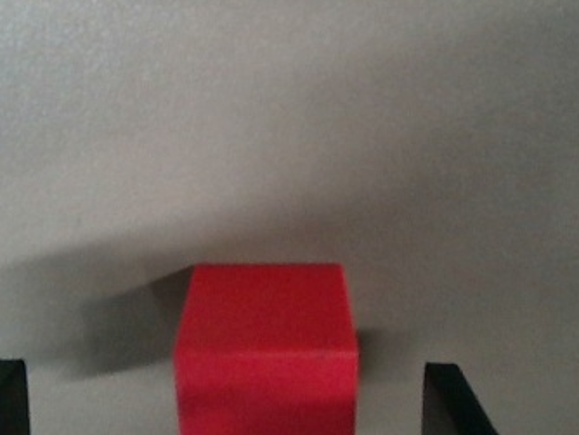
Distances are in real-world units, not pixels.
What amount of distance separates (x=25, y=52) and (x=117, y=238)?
0.149 ft

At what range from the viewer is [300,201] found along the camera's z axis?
0.150m

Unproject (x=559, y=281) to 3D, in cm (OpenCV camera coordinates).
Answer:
(6.2, 1.4, 15.7)

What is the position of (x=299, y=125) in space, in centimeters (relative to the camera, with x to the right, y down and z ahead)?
(0.2, -2.0, 14.3)

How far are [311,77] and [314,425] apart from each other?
69 millimetres

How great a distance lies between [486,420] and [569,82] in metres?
0.070

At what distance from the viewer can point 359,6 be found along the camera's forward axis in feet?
0.435

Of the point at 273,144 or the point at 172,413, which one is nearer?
the point at 273,144

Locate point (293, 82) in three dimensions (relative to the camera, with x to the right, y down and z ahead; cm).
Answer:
(0.1, -2.8, 13.9)

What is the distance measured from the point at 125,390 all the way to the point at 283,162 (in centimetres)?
7.1

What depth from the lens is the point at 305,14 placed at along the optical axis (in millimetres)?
133

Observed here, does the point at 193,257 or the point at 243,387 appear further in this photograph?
the point at 193,257

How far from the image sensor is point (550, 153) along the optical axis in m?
0.145

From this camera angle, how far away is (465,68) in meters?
0.138

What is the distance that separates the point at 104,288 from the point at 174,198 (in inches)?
1.13

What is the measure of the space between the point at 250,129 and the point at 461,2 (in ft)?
0.166

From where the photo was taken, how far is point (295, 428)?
133 mm

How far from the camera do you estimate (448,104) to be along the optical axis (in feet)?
0.462

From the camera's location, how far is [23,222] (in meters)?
0.151

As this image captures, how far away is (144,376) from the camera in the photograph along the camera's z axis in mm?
168

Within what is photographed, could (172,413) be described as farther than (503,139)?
Yes
